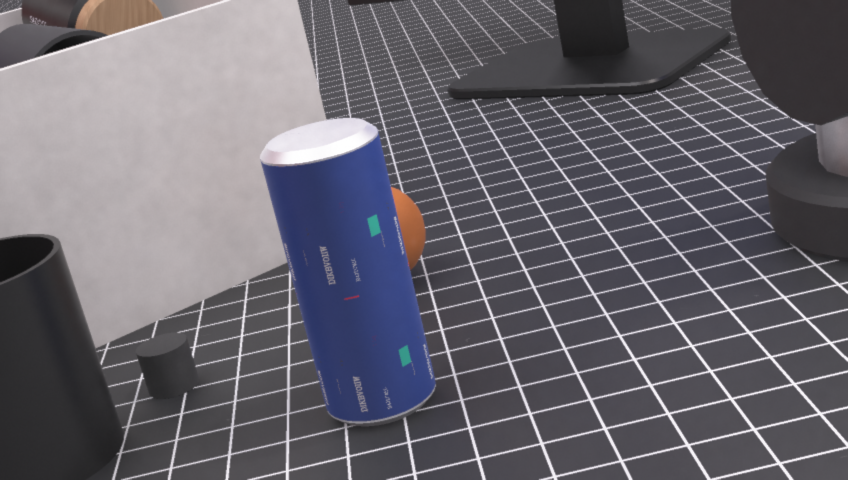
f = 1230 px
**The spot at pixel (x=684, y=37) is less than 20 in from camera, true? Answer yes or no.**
no

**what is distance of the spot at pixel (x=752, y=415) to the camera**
I'd say 19.8 in.

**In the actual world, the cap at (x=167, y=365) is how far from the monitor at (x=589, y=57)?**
Best guess: 23.5 in.

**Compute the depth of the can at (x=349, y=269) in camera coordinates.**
It's about 20.9 in away.

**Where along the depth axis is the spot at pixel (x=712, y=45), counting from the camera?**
Its depth is about 41.7 in.

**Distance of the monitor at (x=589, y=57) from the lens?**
Estimated at 43.5 in.

